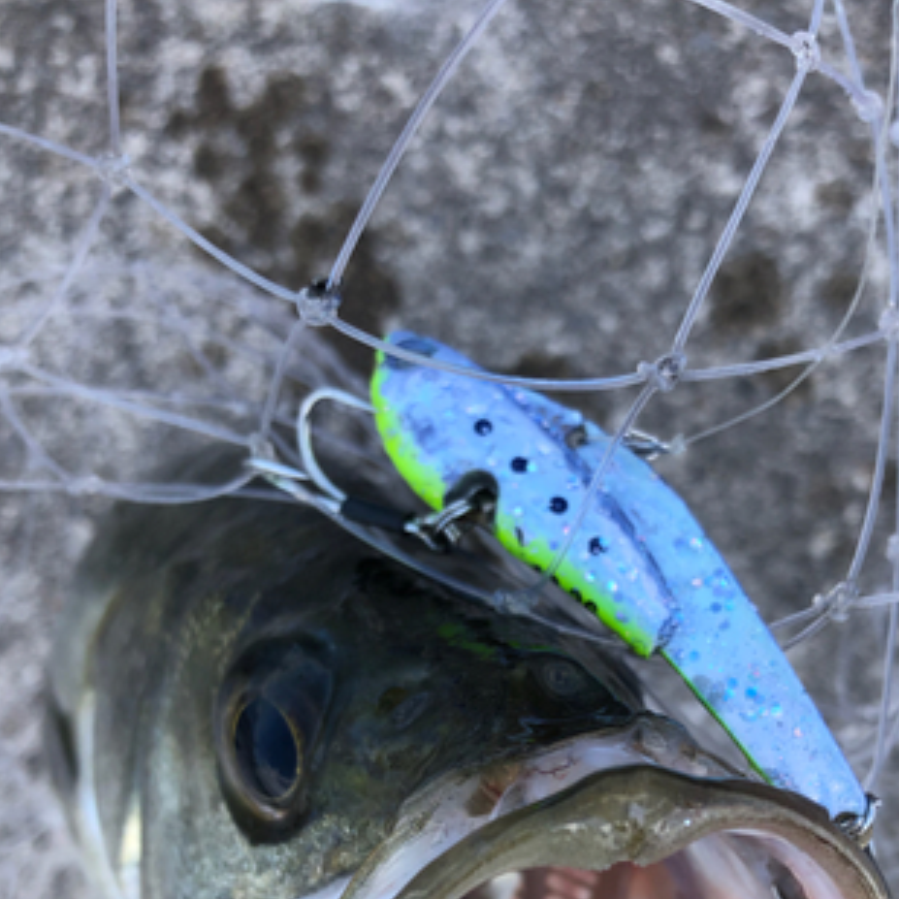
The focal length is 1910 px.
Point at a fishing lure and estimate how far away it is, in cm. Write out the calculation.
Position in the image: (609, 554)
Edges: (388, 338), (871, 804)
Apparent span = sqrt((871 - 388)^2 + (804 - 338)^2) = 671 px
Real span: about 7.5 cm
Depth = focal length * real span / apparent span = 1910 * 7.5 / 671 = 21.3 cm
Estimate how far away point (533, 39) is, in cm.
28.4
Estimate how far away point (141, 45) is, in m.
0.283
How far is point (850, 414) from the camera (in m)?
0.301
